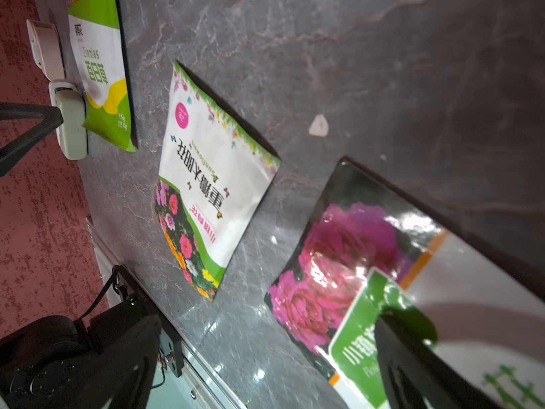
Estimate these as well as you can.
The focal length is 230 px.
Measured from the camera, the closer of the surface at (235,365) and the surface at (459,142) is the surface at (459,142).
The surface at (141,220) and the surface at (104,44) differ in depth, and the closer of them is the surface at (104,44).
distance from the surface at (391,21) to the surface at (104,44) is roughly 0.224 m
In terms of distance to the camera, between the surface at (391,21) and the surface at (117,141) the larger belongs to the surface at (117,141).
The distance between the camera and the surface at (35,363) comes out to 0.228 m.
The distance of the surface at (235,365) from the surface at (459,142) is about 0.219 m.
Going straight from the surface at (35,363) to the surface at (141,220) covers 0.166 m.
